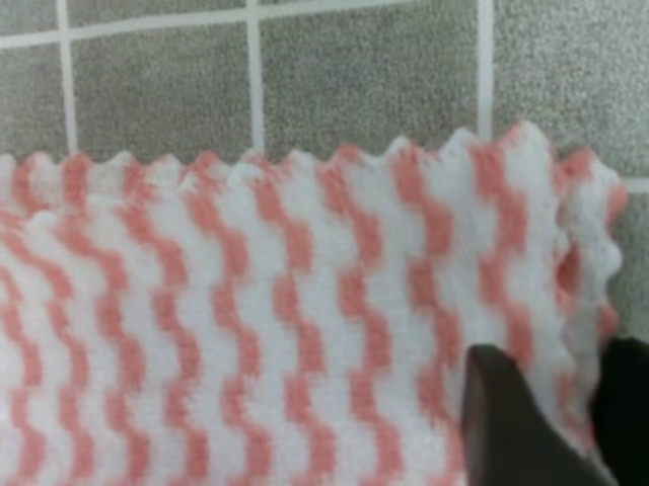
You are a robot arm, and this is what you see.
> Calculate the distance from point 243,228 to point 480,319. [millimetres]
51
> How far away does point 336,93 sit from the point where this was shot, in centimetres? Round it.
13
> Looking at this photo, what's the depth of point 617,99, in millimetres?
112
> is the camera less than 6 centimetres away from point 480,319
no
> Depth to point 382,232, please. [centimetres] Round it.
13
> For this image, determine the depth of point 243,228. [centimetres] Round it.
13
